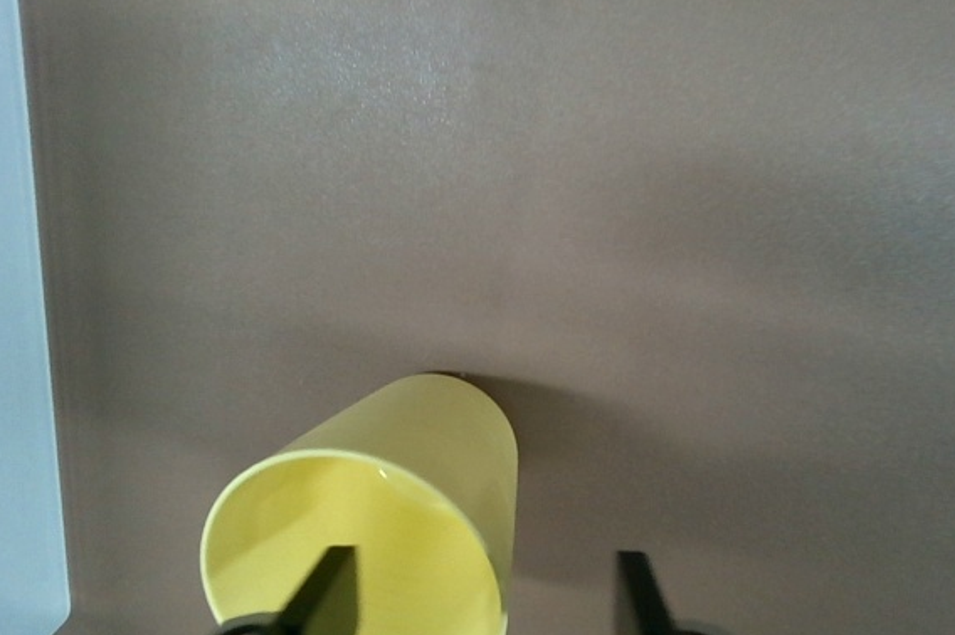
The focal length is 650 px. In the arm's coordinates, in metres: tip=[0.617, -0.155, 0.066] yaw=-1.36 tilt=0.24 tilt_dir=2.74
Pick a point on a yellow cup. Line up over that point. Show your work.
Yellow cup: at (385, 526)
Spot straight below the gripper: (485, 602)
Error right in the picture ≈ -0.044 m
Error up in the picture ≈ -0.010 m, after correcting for the viewing angle (in raw pixels, the point is above the landing spot)
Picture right, in the arm's axes = (cos(yaw), sin(yaw)) = (cos(-1.36), sin(-1.36)) = (0.209, -0.978)
Picture up, in the arm's axes = (-sin(yaw), cos(yaw)) = (0.978, 0.209)
Move = error right × picture right + error up × picture up = -0.044 × (0.209, -0.978) + (-0.010) × (0.978, 0.209) = (-0.019, 0.041) m
New position = tip + move = (0.617, -0.155) + (-0.019, 0.041) = (0.598, -0.114) m
Distance to move = √((-0.019)² + 0.041²) = 0.045 m
Lined up to begin with (within 0.02 m)? 0.045 ≥ 0.02, so no
